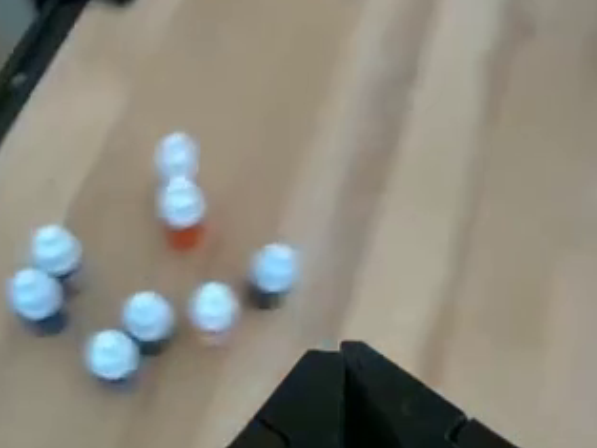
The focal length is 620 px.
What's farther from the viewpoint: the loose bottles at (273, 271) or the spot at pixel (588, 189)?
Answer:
the spot at pixel (588, 189)
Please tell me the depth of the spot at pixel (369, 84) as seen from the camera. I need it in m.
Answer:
0.344m
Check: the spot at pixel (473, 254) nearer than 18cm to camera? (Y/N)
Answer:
N
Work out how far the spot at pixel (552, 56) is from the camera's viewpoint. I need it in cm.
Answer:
37.5cm
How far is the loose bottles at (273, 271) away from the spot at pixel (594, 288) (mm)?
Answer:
172mm
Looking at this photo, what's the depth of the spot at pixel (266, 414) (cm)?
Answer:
7.5cm
